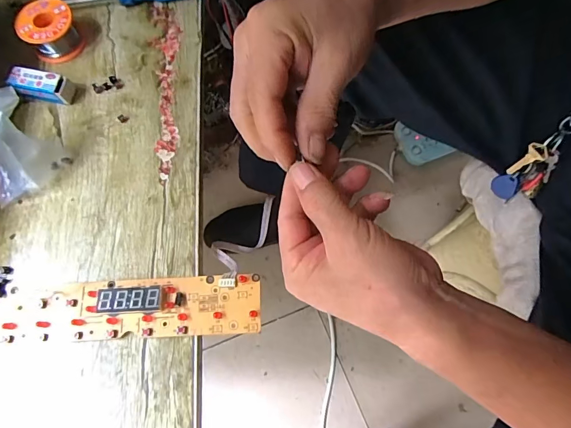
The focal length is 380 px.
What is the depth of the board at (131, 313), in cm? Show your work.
Endpoints: (2, 316), (260, 303)
Real size ≈ 20.7 cm
Size in pixels = √((260 − 2)² + (316 − 303)²) = 258 px
Distance from the camera = focal length × real size / size in pixels = 380 × 20.7 / 258 = 30.5 cm
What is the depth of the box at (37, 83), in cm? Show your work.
Endpoints: (6, 79), (76, 92)
Real size ≈ 6.8 cm
Size in pixels = √((76 − 6)² + (92 − 79)²) = 71 px
Distance from the camera = focal length × real size / size in pixels = 380 × 6.8 / 71 = 36.4 cm
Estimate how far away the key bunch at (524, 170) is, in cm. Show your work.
Endpoints: (498, 198), (562, 137)
Real size ≈ 10.2 cm
Size in pixels = √((562 − 498)² + (198 − 137)²) = 88 px
Distance from the camera = focal length × real size / size in pixels = 380 × 10.2 / 88 = 44.0 cm
